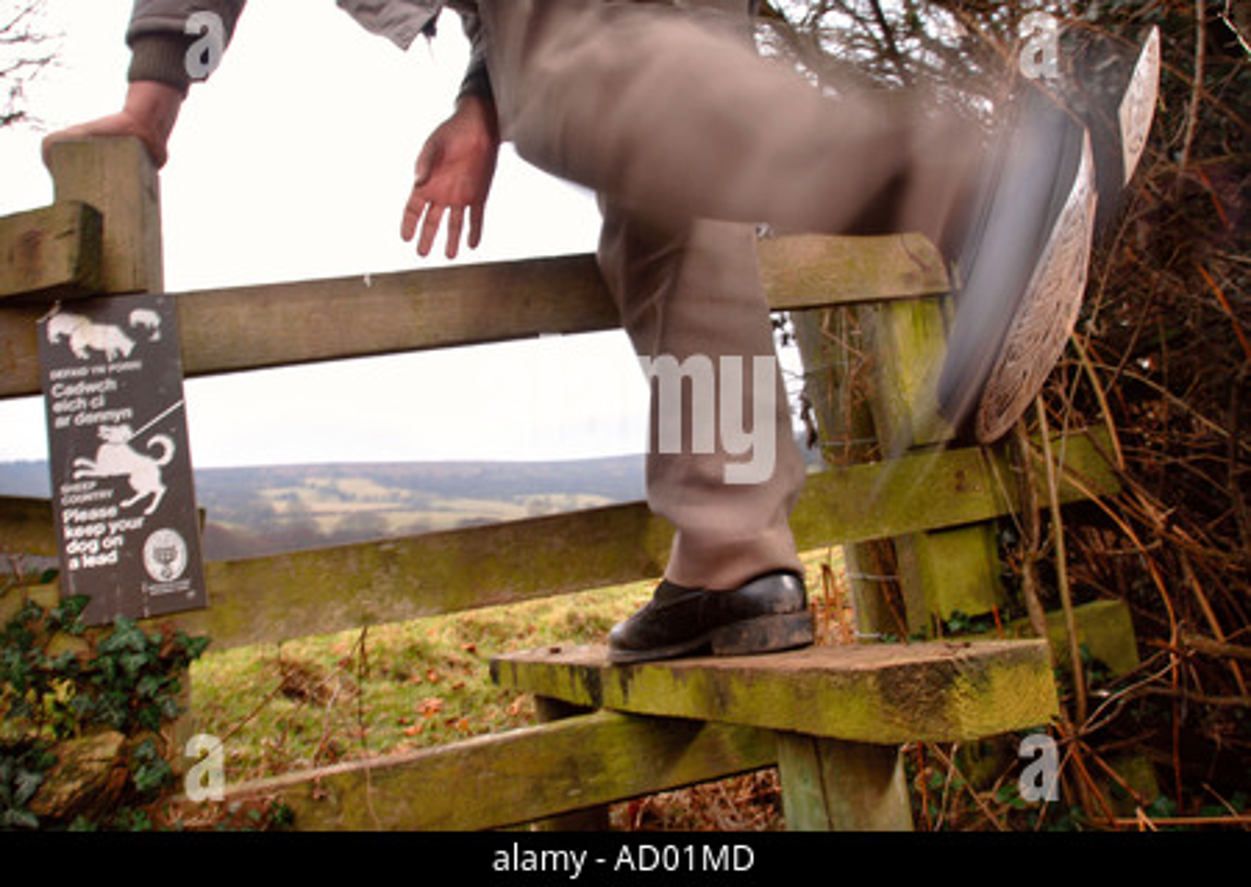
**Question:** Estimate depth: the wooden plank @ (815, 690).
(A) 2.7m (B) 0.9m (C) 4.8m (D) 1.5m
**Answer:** D

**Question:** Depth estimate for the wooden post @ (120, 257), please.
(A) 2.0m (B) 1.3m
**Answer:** A

